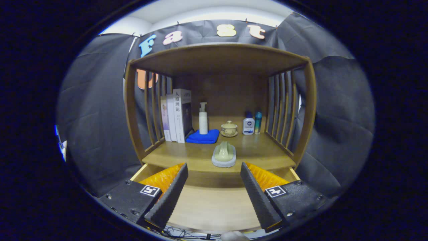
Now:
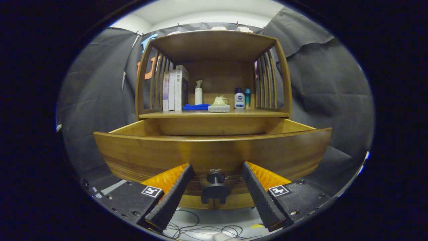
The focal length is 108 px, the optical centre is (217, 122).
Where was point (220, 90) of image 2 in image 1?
[228, 113]
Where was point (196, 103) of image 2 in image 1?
[200, 130]
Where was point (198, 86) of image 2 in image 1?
[202, 109]
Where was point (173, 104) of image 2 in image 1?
[175, 136]
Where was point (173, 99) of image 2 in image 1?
[174, 130]
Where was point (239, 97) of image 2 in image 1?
[248, 122]
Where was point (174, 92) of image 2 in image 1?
[175, 123]
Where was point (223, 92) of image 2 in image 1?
[231, 115]
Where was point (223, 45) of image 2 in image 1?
[232, 61]
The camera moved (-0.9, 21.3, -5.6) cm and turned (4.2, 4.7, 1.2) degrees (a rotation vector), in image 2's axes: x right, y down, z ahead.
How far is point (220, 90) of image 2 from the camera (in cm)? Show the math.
Same point in image 1: (228, 113)
Lens distortion: too large to triangulate
Depth by eye ≈ 65.1 cm
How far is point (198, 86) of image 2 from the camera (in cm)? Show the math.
Same point in image 1: (202, 109)
Lens distortion: too large to triangulate
Depth by eye ≈ 61.3 cm
